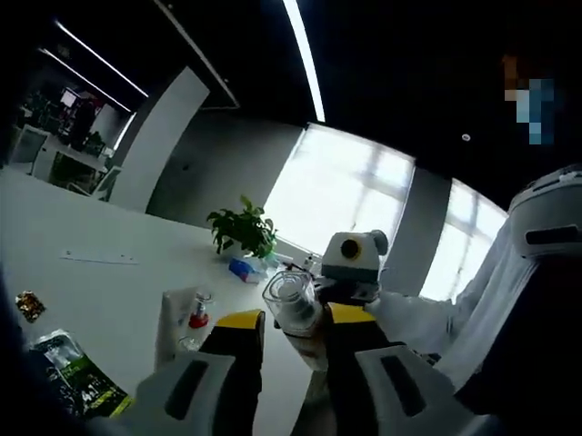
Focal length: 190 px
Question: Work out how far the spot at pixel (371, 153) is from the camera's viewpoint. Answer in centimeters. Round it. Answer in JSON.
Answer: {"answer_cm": 256}

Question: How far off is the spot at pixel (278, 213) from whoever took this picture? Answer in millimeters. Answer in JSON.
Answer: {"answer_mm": 2677}

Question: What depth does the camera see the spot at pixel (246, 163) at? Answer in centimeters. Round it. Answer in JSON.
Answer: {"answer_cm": 286}

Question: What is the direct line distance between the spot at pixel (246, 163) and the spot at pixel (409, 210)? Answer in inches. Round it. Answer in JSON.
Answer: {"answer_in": 98}

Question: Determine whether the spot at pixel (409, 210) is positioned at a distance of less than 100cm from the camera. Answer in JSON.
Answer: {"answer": false}

